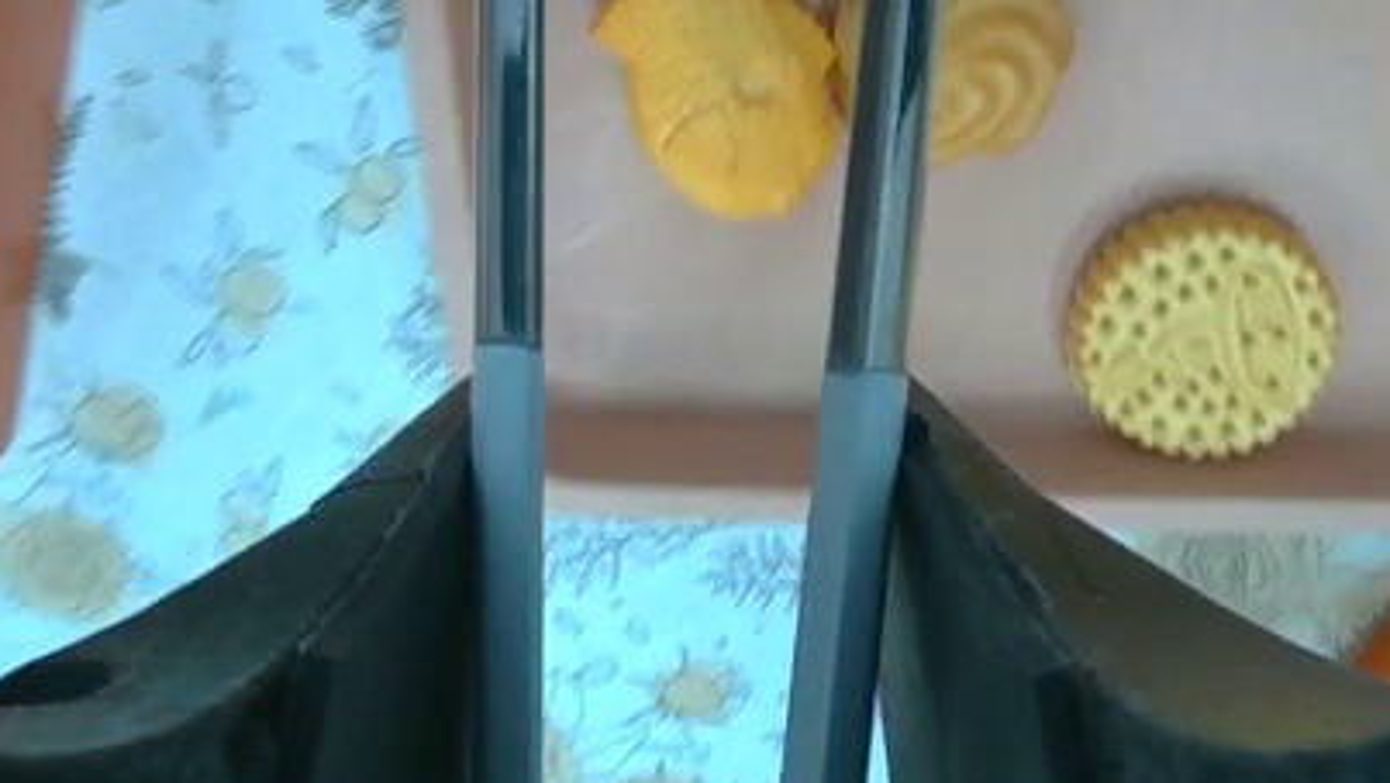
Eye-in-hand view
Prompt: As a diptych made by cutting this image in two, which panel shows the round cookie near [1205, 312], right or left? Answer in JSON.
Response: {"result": "right"}

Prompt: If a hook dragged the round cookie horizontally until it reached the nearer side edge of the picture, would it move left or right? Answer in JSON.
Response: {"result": "right"}

